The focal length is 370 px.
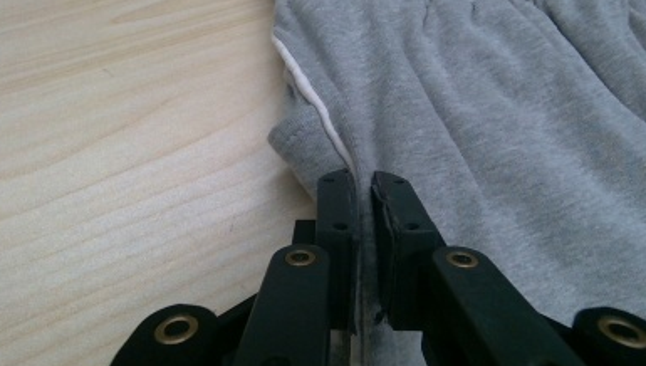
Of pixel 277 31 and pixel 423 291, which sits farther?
pixel 277 31

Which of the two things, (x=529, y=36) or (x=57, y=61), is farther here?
(x=529, y=36)

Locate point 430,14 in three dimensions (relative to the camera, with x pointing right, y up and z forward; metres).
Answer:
(0.052, 0.082, 0.176)

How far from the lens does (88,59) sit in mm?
148

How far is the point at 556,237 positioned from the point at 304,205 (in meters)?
0.086

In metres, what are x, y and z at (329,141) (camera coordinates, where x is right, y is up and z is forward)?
(0.002, 0.014, 0.123)

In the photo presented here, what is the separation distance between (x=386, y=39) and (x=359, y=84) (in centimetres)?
3.2

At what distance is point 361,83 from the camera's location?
0.488 ft

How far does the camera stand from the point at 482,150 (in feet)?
0.449

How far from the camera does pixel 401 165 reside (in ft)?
0.419

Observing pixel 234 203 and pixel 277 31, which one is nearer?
pixel 234 203

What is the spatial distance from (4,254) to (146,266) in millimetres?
44

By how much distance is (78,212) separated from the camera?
0.405ft

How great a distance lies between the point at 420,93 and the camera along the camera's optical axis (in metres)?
0.147

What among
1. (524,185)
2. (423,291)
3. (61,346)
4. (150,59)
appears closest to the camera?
(423,291)

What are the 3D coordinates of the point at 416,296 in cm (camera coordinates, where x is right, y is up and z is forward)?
(2.1, -2.5, 8.1)

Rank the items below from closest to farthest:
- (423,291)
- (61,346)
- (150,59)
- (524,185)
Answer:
1. (423,291)
2. (61,346)
3. (524,185)
4. (150,59)

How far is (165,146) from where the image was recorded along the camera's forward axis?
13.6 centimetres

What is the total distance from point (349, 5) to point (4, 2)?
0.147 metres

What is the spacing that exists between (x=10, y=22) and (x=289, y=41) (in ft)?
0.372

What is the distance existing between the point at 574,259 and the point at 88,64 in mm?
193

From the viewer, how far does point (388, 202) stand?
90 millimetres

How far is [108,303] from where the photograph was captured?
0.113 meters
